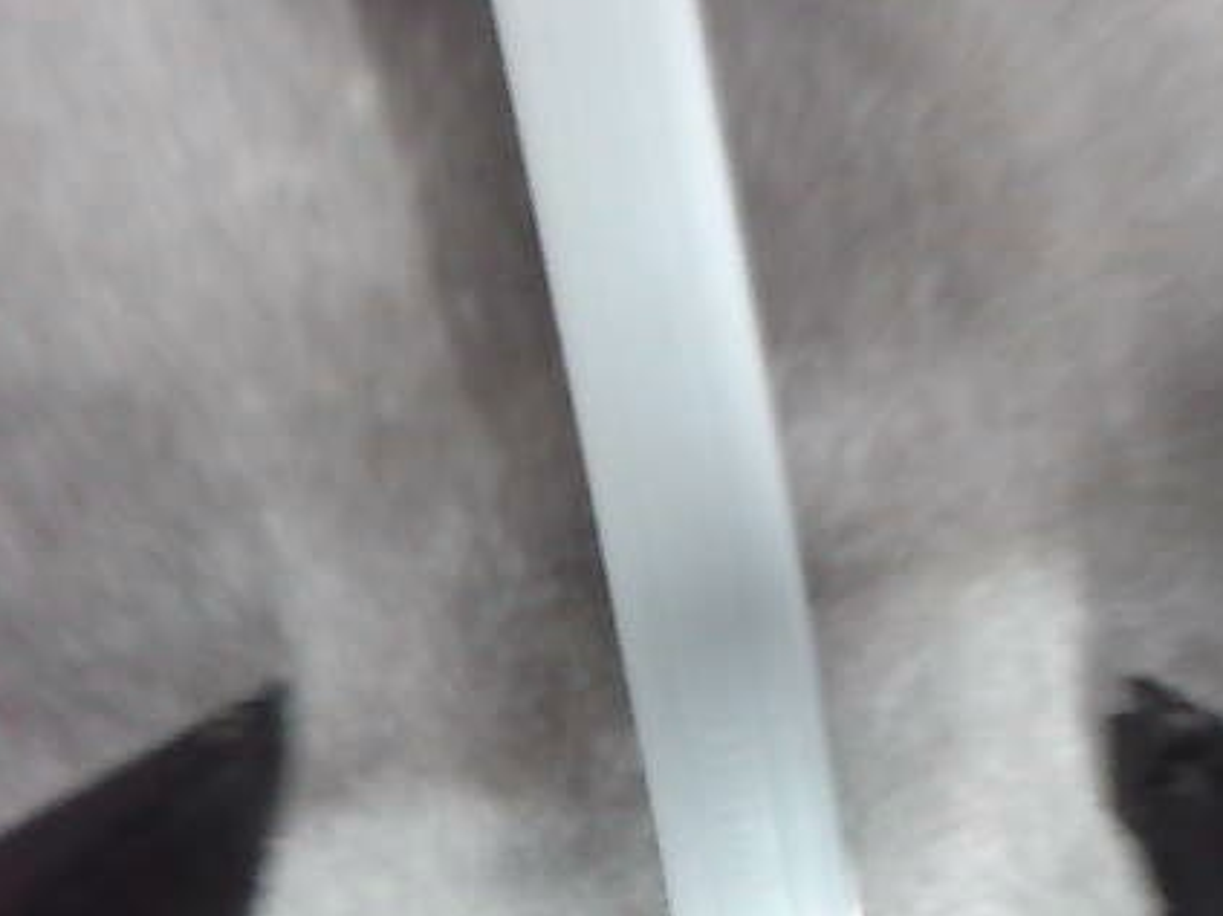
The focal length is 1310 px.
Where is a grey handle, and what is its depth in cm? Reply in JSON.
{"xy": [666, 431], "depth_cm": 12.7}
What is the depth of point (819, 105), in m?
0.143
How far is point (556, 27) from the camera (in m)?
0.125
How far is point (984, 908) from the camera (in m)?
0.141
